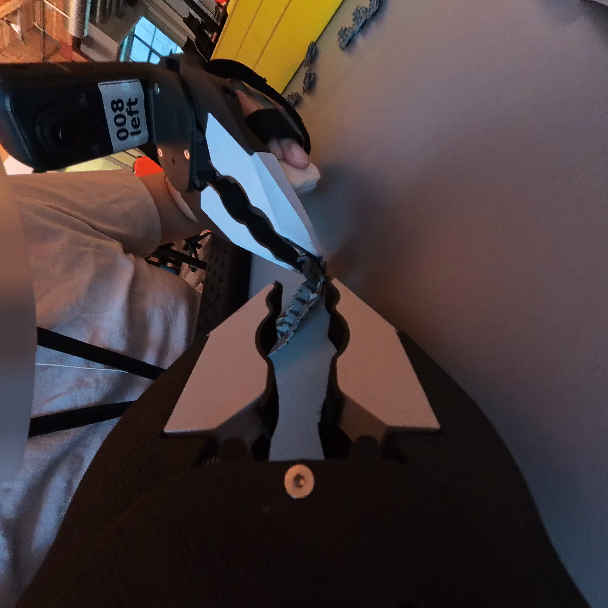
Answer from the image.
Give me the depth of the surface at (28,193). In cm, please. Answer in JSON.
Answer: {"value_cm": 28.1}
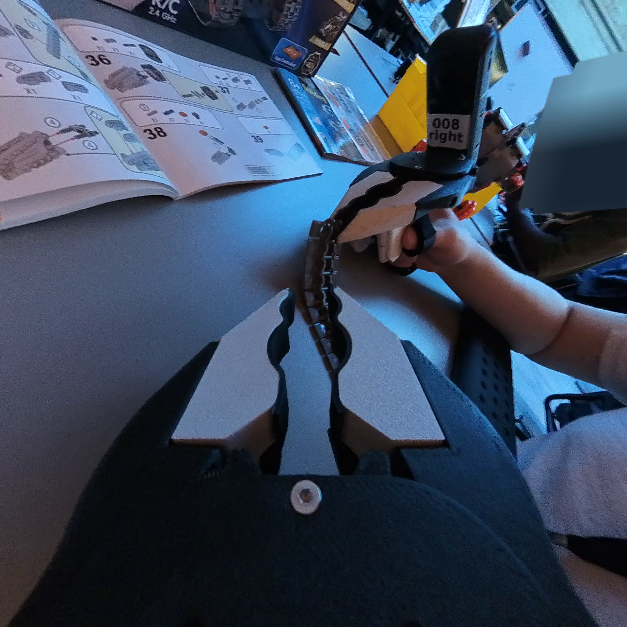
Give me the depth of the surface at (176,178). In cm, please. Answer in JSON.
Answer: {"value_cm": 16.7}
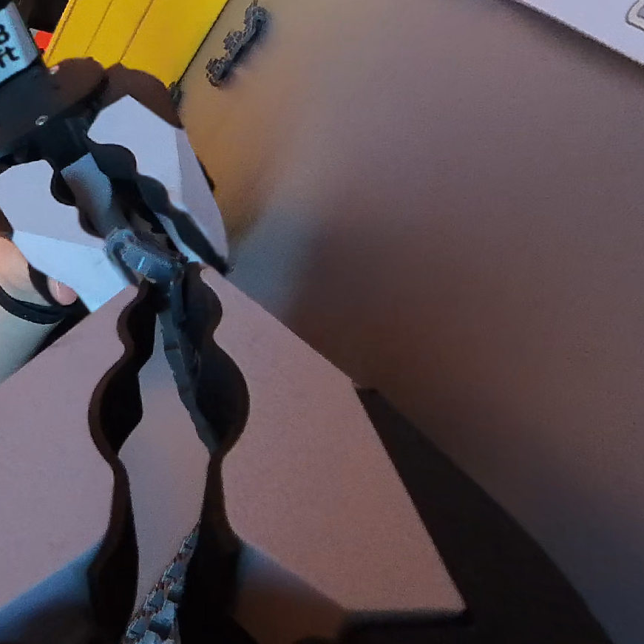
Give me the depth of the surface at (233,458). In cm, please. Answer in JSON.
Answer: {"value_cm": 8.2}
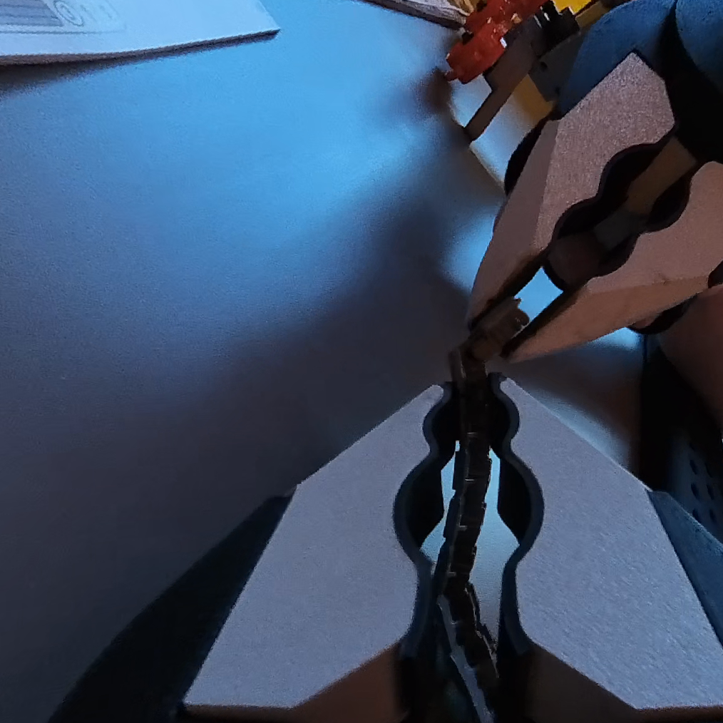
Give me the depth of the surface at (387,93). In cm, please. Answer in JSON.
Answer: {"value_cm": 27.6}
